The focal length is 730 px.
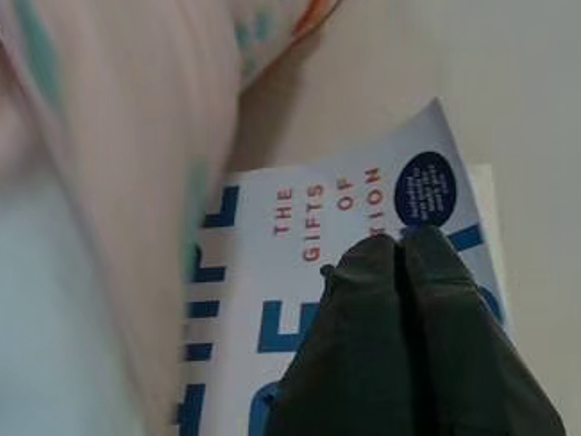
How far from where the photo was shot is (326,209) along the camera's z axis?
1.148 feet

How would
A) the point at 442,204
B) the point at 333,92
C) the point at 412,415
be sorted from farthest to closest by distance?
the point at 333,92
the point at 442,204
the point at 412,415

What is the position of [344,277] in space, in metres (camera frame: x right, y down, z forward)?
(0.006, 0.007, 0.087)

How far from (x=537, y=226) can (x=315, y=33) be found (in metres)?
0.23

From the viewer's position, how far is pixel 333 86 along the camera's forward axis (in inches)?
17.71

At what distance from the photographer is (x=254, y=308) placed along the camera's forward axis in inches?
12.91

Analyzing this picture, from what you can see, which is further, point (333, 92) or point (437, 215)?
point (333, 92)

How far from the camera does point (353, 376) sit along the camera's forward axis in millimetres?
71

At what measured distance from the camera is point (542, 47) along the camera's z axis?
0.43m

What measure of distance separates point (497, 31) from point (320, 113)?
130 millimetres

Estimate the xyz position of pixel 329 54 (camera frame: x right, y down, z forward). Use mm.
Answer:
(26, -108, 479)

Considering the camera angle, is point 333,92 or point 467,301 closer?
point 467,301

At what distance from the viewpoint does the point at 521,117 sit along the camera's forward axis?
391 mm

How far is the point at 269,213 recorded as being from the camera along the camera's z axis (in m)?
0.36

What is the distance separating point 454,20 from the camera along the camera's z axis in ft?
1.56

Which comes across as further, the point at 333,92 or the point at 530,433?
the point at 333,92

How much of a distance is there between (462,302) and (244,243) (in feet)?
0.90

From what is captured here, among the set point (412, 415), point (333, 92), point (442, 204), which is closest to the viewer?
point (412, 415)

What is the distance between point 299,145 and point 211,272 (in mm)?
106

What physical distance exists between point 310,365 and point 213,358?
0.811 feet

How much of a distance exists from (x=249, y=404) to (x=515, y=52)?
269 millimetres

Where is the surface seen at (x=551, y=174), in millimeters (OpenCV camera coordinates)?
(129, -22, 355)

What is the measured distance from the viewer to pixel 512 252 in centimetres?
32.5
